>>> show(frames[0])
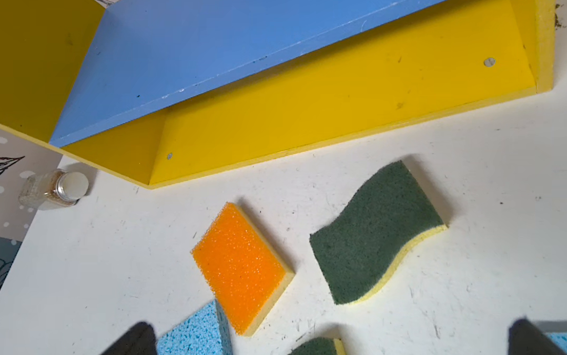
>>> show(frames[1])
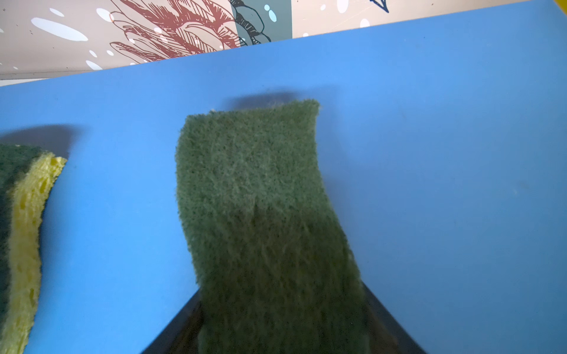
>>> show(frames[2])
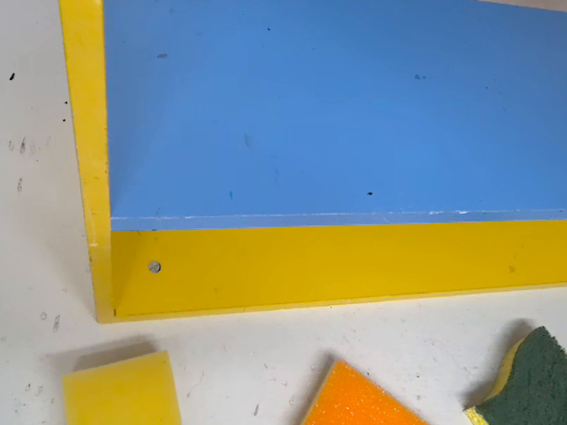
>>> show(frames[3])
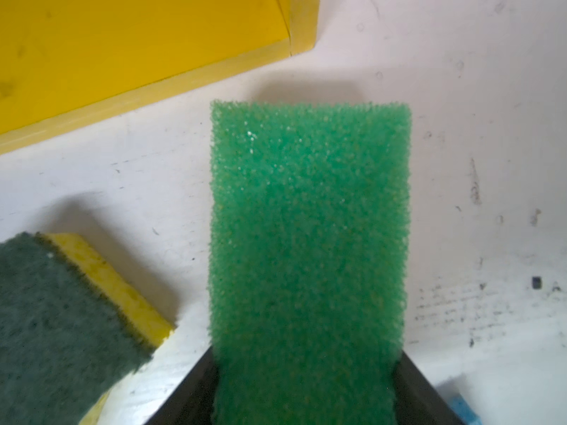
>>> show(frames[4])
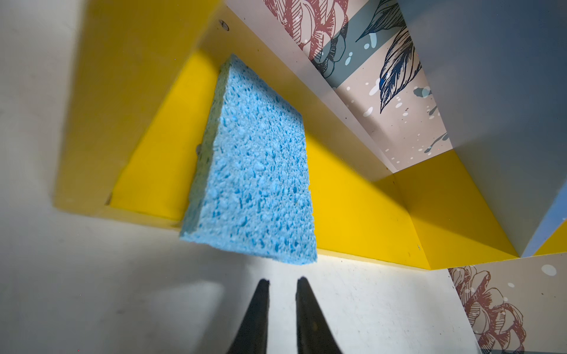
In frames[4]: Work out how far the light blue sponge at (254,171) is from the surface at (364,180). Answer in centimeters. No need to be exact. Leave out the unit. 23
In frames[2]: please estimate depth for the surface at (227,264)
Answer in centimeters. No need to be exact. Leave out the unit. 39
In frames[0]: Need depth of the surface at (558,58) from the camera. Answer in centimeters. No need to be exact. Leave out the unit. 27
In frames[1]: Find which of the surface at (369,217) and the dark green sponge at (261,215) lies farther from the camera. surface at (369,217)
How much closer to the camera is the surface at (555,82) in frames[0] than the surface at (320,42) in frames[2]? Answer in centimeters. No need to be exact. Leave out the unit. 8
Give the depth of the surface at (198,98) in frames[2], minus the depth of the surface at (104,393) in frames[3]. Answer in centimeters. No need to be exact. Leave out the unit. 19
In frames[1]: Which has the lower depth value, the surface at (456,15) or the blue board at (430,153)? blue board at (430,153)
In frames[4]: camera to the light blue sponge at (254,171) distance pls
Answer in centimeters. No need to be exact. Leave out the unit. 11
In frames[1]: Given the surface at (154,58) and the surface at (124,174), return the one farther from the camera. surface at (154,58)
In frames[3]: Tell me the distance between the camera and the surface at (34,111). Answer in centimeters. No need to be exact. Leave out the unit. 11
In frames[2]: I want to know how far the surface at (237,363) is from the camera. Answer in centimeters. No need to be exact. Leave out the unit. 36
